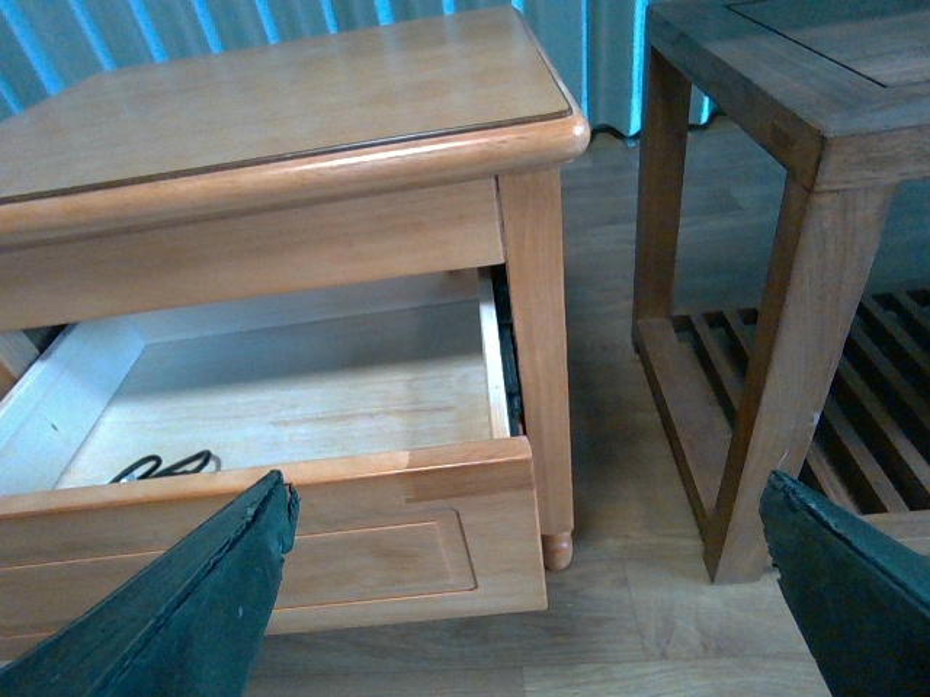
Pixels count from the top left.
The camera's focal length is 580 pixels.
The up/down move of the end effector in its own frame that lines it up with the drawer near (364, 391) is 18.8 centimeters down.
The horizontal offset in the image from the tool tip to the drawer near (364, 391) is 9.1 centimeters to the left.
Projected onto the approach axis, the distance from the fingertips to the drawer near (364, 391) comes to 31.2 centimeters.
